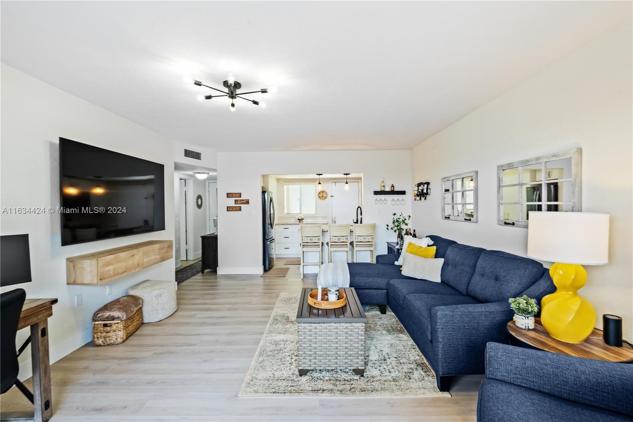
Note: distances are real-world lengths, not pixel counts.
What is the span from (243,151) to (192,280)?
2.77 meters

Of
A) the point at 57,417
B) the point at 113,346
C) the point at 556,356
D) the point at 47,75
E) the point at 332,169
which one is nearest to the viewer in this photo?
the point at 556,356

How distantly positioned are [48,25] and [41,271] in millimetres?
2005

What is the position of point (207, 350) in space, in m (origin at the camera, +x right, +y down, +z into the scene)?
(-1.08, 1.38, 2.71)

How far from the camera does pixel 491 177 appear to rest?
301 cm

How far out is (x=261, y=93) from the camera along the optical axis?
8.73 feet

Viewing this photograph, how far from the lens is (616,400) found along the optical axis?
1.22m

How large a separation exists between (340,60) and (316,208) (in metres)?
6.11

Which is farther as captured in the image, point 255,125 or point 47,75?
point 255,125

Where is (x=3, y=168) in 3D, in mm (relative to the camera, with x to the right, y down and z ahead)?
(-2460, -334, 2146)

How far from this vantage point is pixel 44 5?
1.50m

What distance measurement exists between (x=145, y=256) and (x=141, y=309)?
0.64 meters

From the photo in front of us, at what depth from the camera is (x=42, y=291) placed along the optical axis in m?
2.45

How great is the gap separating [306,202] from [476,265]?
19.1ft

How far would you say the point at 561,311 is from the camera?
1627 mm

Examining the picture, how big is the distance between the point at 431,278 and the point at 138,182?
150 inches

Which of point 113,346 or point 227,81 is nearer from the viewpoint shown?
point 227,81

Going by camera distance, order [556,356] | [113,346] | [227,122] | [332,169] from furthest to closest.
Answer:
[332,169] > [227,122] > [113,346] > [556,356]

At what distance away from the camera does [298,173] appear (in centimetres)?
563

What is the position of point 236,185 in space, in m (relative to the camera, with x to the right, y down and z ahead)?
(-1.67, -0.53, 5.71)

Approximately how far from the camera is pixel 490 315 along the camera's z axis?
80.2 inches

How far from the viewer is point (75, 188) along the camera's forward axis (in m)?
2.61
